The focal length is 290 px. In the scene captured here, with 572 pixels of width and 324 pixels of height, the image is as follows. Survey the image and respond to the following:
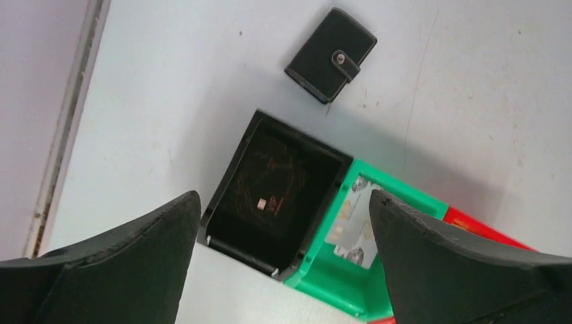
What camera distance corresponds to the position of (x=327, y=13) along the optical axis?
1.291 feet

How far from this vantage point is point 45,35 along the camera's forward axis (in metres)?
0.362

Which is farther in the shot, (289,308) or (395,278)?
(289,308)

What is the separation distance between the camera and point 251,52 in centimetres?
39.2

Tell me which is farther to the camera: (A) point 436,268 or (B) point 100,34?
(B) point 100,34

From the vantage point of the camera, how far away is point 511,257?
65 mm

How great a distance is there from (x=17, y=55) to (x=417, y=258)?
45.9 cm

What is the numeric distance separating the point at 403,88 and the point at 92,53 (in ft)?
1.412

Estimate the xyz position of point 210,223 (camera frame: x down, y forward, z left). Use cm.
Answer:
(7.4, 35.7, 9.5)

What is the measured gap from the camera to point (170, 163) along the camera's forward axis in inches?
15.48

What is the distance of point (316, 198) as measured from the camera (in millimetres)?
385

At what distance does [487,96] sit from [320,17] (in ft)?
0.848

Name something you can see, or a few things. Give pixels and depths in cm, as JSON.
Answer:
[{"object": "pale shiny card", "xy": [353, 223], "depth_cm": 38.7}, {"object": "card holder", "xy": [330, 55], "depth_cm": 37.2}]

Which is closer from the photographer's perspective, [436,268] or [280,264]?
[436,268]

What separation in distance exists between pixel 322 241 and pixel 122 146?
0.292 m

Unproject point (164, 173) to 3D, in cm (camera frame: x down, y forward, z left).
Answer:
(1.3, 39.3, 16.7)

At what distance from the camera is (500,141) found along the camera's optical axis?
40.5 cm

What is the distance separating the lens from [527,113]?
0.405 metres
